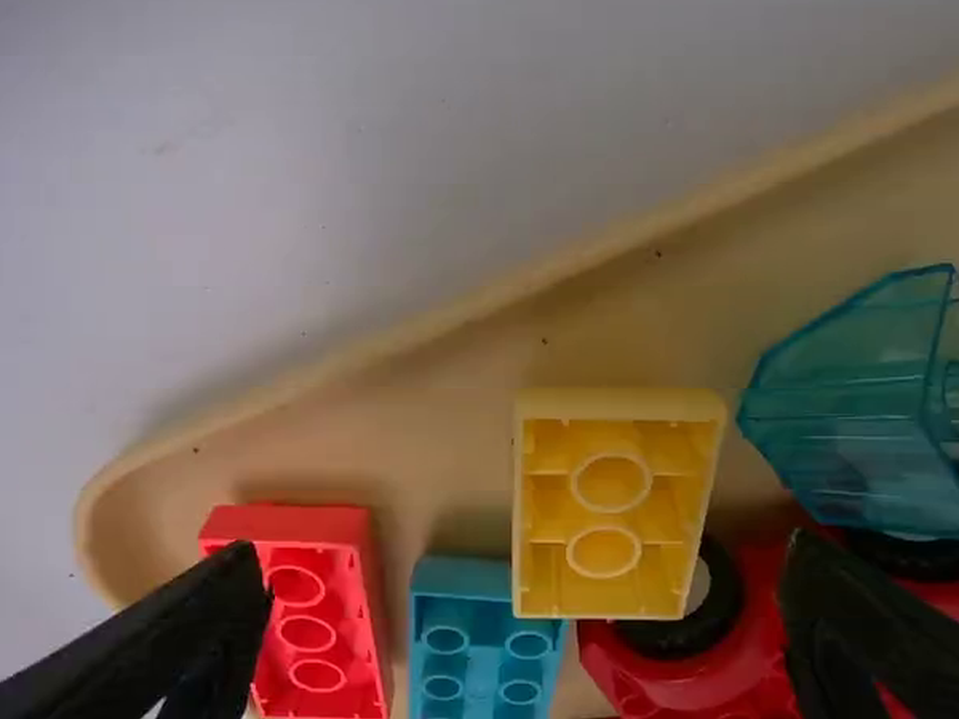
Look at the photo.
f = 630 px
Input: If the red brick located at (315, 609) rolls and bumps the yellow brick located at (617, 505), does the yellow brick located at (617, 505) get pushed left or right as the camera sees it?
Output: right
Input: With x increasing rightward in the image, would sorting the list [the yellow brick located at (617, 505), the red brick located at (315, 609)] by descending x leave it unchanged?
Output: yes
